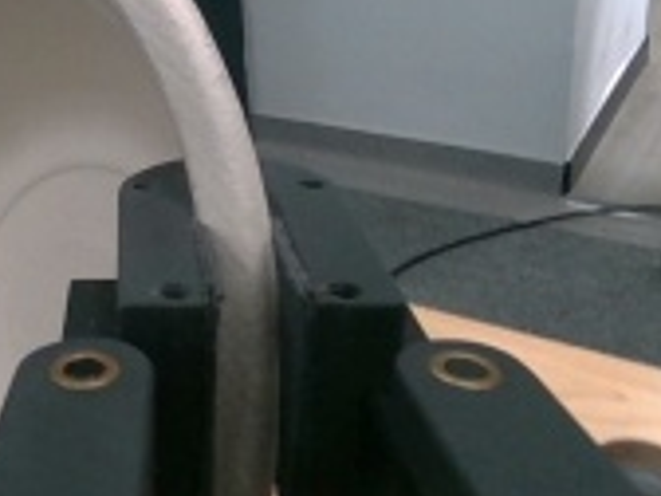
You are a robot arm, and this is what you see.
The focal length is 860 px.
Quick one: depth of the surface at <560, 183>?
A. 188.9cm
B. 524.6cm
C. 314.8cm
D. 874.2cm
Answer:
A. 188.9cm
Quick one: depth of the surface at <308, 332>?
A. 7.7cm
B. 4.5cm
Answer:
A. 7.7cm
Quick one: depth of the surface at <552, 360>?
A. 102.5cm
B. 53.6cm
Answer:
B. 53.6cm
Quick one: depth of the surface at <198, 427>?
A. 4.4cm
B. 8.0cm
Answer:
B. 8.0cm
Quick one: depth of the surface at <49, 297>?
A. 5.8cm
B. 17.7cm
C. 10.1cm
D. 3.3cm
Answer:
B. 17.7cm
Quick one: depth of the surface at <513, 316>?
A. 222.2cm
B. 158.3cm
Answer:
B. 158.3cm
